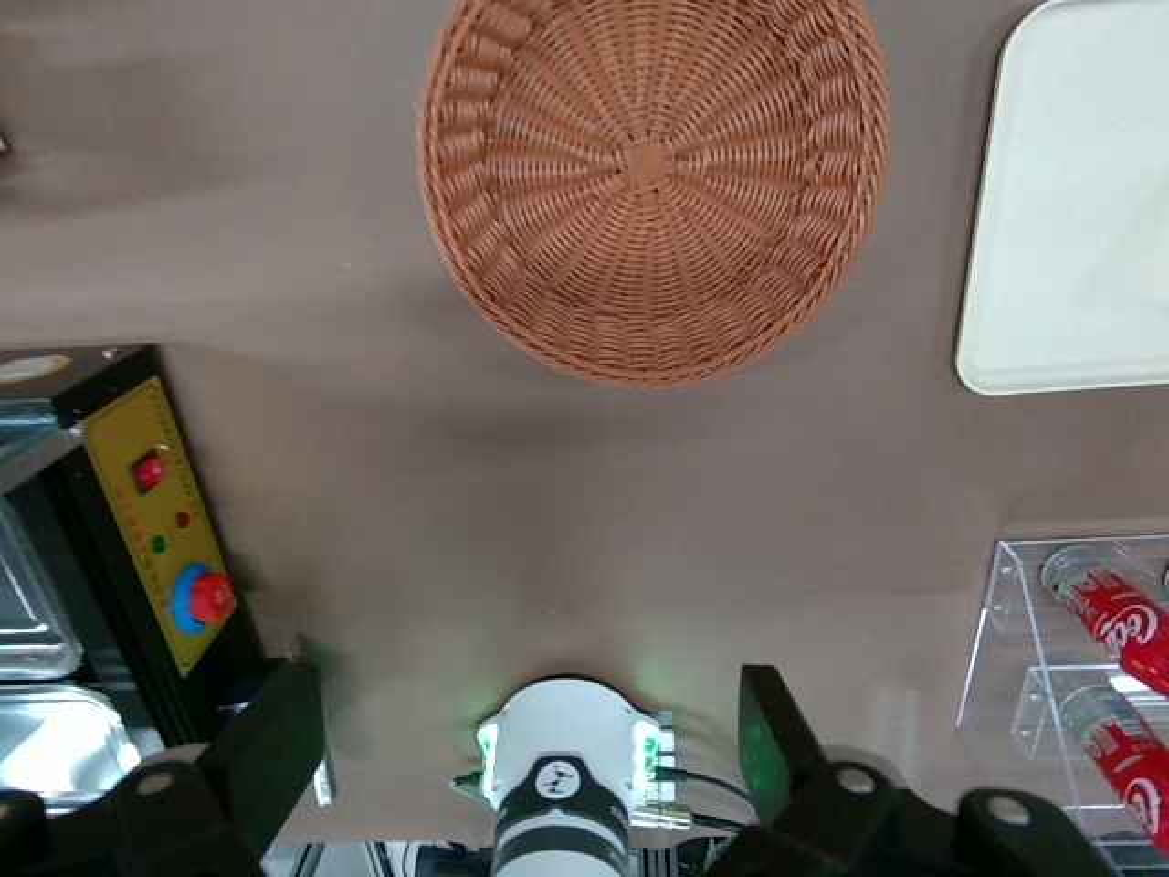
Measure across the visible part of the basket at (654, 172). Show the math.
True size ≈ 28.8 cm
Edge pixels: (424, 192), (877, 192)
Size in the image = 877 − 424 = 453 px
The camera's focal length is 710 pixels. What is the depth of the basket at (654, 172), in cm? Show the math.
Distance = focal length × true size / size in the image = 710 × 28.8 / 453 = 45.1 cm
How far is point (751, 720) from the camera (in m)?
0.136
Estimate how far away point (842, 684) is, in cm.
70.8
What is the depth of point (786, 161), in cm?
47.9
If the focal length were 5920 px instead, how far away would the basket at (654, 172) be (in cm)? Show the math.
Distance = focal length × true size / size in the image = 5920 × 28.8 / 453 = 376.4 cm
